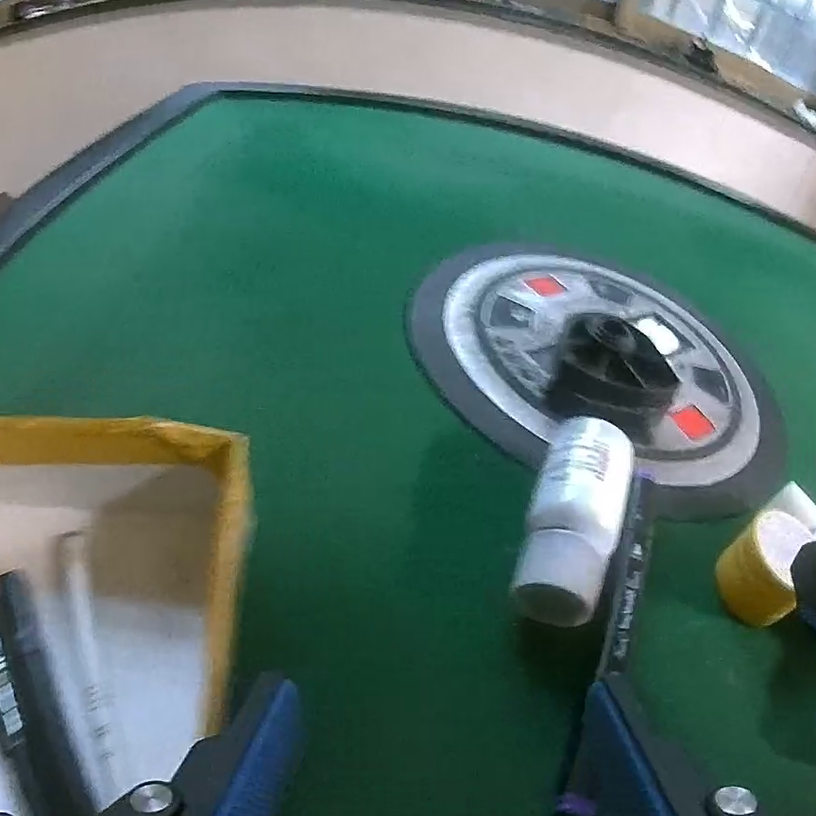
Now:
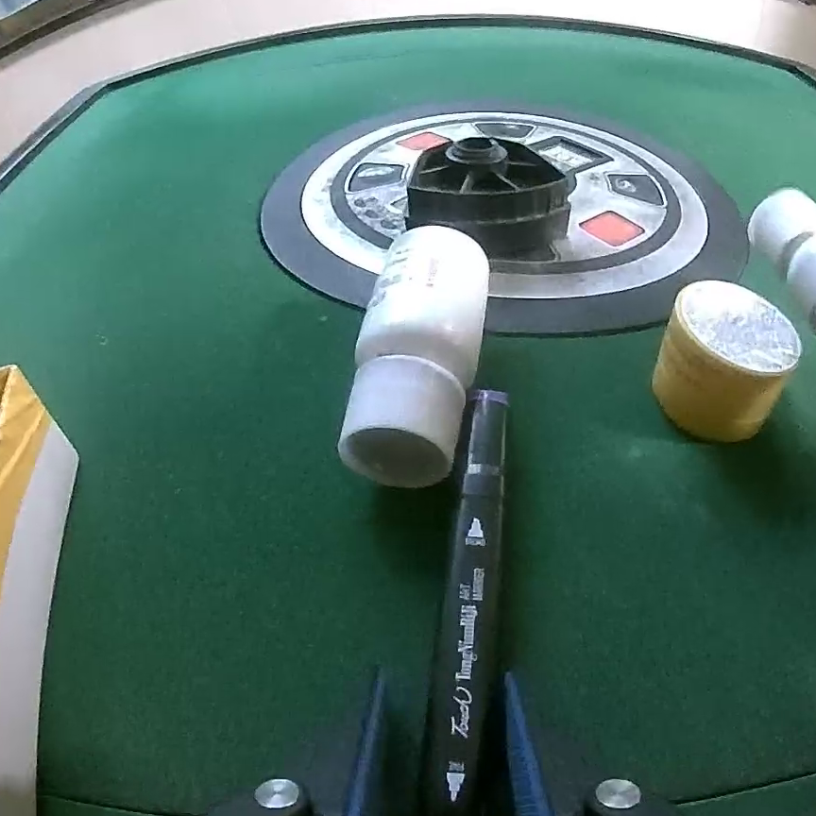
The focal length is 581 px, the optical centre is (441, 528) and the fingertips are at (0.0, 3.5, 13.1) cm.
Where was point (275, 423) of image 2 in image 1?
[429, 539]
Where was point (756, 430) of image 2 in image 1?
[778, 620]
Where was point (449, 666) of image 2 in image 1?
[592, 755]
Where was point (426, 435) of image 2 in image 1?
[583, 595]
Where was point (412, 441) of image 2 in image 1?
[569, 597]
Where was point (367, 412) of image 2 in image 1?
[540, 570]
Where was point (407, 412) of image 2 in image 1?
[574, 576]
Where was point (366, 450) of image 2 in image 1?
[535, 598]
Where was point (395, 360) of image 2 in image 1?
[569, 532]
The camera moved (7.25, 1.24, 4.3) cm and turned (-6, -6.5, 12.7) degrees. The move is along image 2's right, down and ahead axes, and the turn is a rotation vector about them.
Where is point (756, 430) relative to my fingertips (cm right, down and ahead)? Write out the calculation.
In image 1: (778, 620)
Lens distortion: too large to triangulate
Depth by eye ≈ 15.6 cm
Right of the camera ≈ 9.5 cm
Down from the camera ≈ -3.0 cm
Offset = (right, down, depth) - fingertips = (9.5, -3.0, 15.6) - (0.0, 3.5, 13.1) = (9.5, -6.5, 2.5) cm
Would the fingertips close on that exact spot? no
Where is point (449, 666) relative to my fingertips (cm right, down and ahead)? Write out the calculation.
In image 1: (592, 755)
Lens distortion: too large to triangulate
Depth by eye ≈ 11.5 cm
Right of the camera = (x - centre x) · depth / focal length = (449 - 441) · 11.5 / 581 = 0.2 cm
Down from the camera = (y - centre y) · depth / focal length = (666 - 528) · 11.5 / 581 = 2.7 cm
Offset = (right, down, depth) - fingertips = (0.2, 2.7, 11.5) - (0.0, 3.5, 13.1) = (0.2, -0.8, -1.6) cm
Would the fingertips close on that exact spot? maybe
